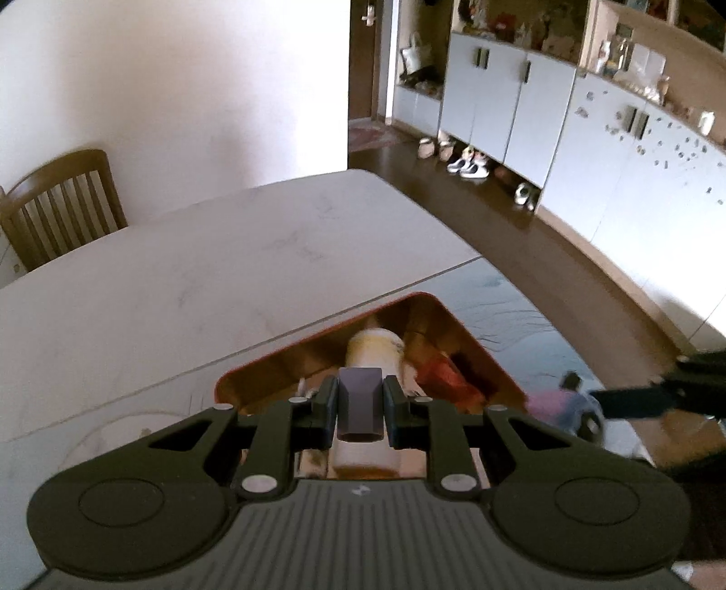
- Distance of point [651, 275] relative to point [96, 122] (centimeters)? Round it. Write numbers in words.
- two hundred forty-two centimetres
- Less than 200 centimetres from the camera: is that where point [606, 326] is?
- yes
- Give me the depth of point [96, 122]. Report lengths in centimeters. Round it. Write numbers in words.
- sixty-eight centimetres
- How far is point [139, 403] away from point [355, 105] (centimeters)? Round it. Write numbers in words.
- three hundred two centimetres
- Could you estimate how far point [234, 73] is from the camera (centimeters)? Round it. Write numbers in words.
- eighty-three centimetres
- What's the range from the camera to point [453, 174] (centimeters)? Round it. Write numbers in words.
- two hundred seventeen centimetres
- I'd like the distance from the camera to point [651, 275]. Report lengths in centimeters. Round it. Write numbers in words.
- one hundred twenty-eight centimetres
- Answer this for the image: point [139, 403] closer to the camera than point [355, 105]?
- yes
